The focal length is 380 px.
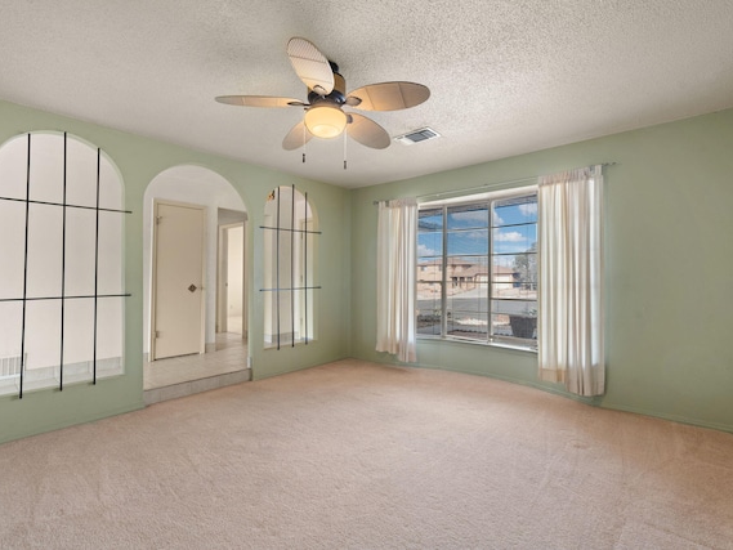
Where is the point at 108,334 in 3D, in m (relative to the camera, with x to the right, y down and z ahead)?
(-3.00, 0.69, 4.41)

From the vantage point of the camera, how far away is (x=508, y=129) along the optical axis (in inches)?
135

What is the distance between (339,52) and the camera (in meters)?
2.22

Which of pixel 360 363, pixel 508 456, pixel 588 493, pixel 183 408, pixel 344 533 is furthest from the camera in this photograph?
pixel 360 363

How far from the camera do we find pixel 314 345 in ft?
17.3

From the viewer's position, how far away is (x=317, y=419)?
3285mm

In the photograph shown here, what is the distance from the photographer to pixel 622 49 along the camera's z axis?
7.29 ft

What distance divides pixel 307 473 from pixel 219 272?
5.29 metres

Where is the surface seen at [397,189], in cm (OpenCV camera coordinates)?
(42, -117, 524)

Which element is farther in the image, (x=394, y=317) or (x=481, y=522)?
(x=394, y=317)

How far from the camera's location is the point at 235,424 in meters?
3.16

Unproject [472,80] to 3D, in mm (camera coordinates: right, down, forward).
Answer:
(713, -1313, 2574)

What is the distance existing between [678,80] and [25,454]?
5137mm

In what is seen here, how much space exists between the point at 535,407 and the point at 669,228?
6.34 ft

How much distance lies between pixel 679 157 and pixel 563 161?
0.92 metres

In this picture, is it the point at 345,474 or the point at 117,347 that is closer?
the point at 345,474

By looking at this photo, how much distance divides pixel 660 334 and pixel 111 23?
14.6ft

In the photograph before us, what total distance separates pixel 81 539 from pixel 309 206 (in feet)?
14.8

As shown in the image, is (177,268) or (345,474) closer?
(345,474)

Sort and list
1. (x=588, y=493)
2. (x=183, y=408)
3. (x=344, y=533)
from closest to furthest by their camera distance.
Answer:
(x=344, y=533), (x=588, y=493), (x=183, y=408)

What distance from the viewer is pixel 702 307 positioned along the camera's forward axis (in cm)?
310

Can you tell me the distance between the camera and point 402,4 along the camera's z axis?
1.85 metres

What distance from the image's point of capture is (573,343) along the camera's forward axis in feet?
11.9
